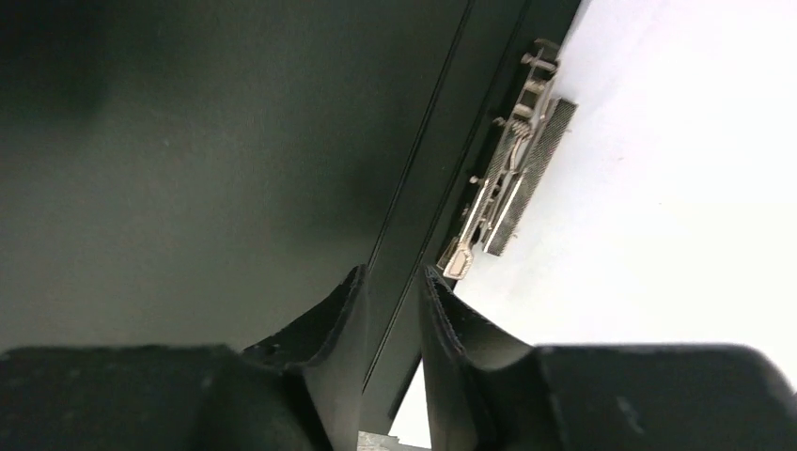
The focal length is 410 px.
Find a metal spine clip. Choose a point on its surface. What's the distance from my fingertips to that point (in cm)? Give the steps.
Where the fingertips would meet: at (393, 273), depth ≈ 14.9 cm
Metal spine clip: at (535, 124), depth ≈ 16.3 cm
Forward = object depth - fingertip depth = 16.3 - 14.9 = 1.4 cm
Right of the fingertips ≈ 5.7 cm
Down from the fingertips ≈ -5.8 cm
Distance = √(forward² + right² + down²) = √(1.4² + 5.7² + (-5.8)²) = 8.3 cm
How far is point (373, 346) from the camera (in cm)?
19.5
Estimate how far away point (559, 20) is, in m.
0.149
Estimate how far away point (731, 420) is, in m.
0.030
